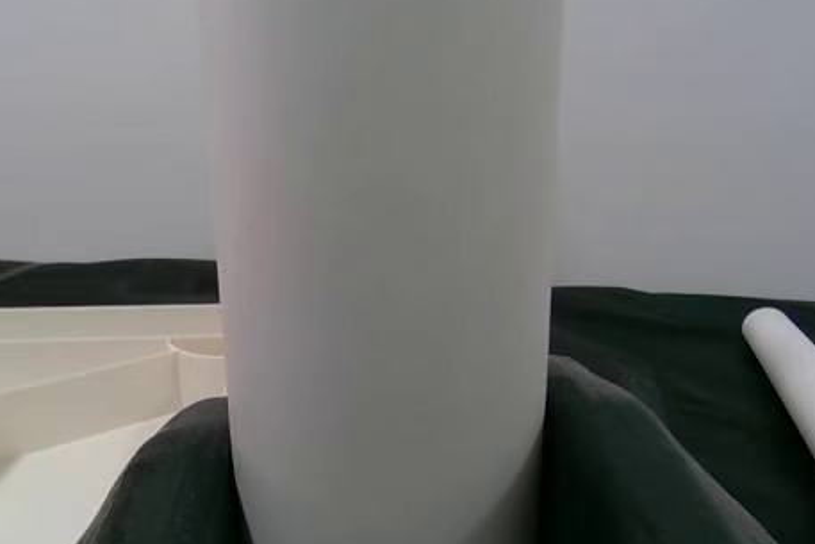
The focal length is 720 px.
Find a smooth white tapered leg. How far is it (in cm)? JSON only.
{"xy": [387, 59], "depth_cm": 5.9}
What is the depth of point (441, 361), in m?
0.06
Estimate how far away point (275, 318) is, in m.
0.07
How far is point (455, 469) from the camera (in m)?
0.07
